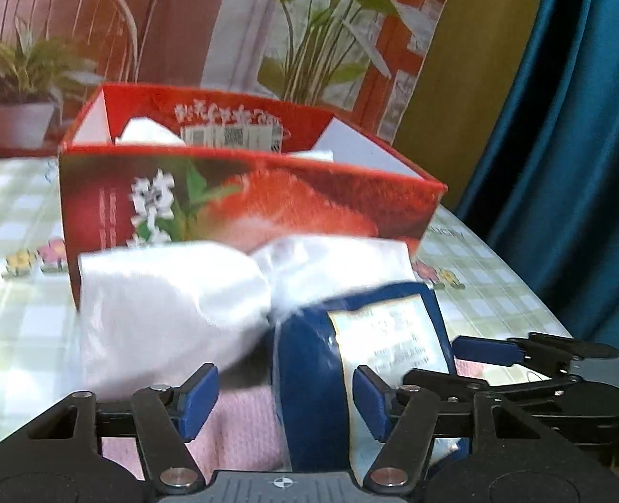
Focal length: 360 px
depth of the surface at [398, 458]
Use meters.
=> about 0.061 m
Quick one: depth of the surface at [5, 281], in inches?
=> about 8.2 in
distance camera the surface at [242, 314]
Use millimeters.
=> about 180 mm
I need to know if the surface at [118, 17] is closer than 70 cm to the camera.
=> yes
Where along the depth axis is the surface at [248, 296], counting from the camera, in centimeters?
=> about 18.9 cm
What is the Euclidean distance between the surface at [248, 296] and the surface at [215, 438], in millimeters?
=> about 78 mm
